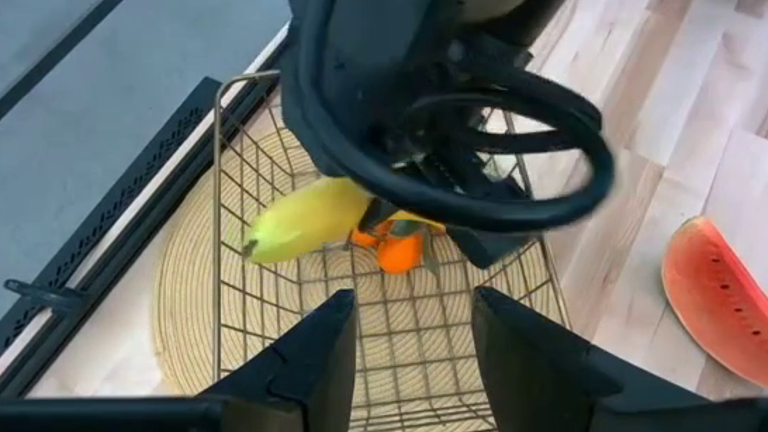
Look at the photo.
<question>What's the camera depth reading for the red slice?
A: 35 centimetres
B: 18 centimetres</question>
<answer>A</answer>
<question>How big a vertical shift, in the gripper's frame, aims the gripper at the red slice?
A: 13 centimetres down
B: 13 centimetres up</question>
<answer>A</answer>
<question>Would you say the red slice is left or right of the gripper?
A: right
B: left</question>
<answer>A</answer>
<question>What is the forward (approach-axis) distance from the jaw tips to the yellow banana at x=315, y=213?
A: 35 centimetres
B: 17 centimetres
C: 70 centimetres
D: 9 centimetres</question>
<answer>B</answer>
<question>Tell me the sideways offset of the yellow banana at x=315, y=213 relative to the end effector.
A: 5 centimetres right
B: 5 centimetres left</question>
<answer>B</answer>
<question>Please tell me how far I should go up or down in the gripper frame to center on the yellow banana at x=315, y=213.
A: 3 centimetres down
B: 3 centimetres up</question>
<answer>A</answer>
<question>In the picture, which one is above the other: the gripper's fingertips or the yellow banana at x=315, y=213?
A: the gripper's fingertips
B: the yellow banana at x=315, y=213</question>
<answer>B</answer>
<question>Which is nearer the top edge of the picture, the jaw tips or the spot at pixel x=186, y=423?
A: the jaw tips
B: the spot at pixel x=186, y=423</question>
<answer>A</answer>
